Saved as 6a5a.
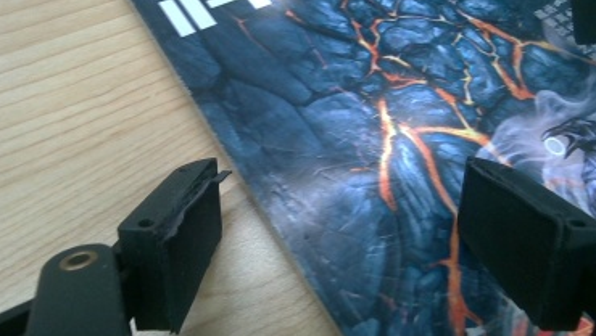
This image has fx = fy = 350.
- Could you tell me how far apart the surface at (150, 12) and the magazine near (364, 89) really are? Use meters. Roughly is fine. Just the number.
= 0.09
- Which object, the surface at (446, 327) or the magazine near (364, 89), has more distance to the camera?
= magazine near (364, 89)
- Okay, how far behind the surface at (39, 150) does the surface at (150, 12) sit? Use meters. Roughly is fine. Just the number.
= 0.02
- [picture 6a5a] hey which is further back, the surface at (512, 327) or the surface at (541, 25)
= surface at (541, 25)
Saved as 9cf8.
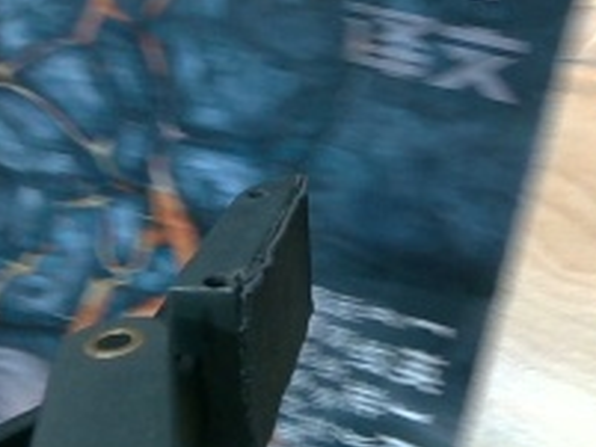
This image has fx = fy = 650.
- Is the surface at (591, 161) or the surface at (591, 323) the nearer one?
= surface at (591, 323)
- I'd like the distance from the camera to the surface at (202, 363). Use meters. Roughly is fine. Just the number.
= 0.07
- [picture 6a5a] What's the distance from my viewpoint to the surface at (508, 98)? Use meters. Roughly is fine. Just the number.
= 0.13
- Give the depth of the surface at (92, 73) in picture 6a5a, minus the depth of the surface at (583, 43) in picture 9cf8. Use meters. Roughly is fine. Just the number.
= -0.14
